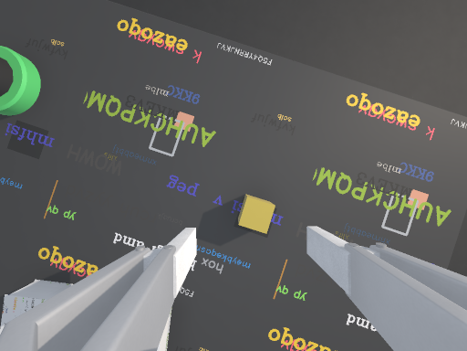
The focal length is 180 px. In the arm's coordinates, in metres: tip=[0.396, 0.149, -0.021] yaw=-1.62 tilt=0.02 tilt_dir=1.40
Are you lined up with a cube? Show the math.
Cube: pixel (255, 214)
Spot straight below the gripper: (246, 219)
Error right in the picture: about 0.012 m
Error up in the picture: about 0.007 m
Picture right, in the arm's axes = (cos(yaw), sin(yaw)) = (cos(-1.62), sin(-1.62)) = (-0.049, -0.999)
Picture up, in the arm's axes = (-sin(yaw), cos(yaw)) = (0.999, -0.049)
Move = error right * picture right + error up * picture up = 0.012 * (-0.049, -0.999) + 0.007 * (0.999, -0.049) = (0.006, -0.012) m
New position = tip + move = (0.396, 0.149) + (0.006, -0.012) = (0.402, 0.137) m
Distance to move = sqrt(0.006^2 + (-0.012)^2) = 0.013 m
Lined up (within 0.02 m)? 0.013 < 0.02, so yes
